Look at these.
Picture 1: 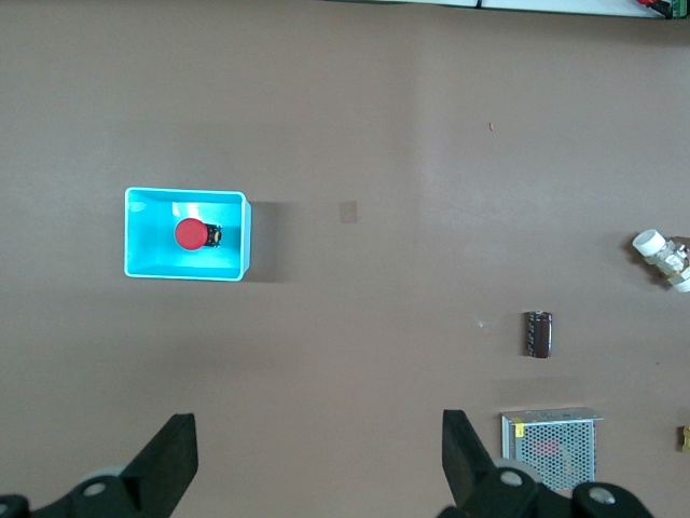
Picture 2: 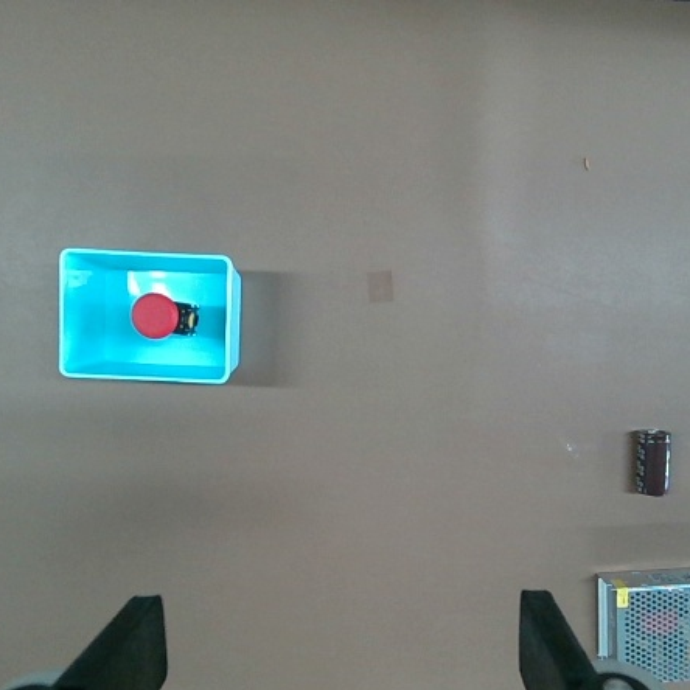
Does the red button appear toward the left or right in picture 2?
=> left
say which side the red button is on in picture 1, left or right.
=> left
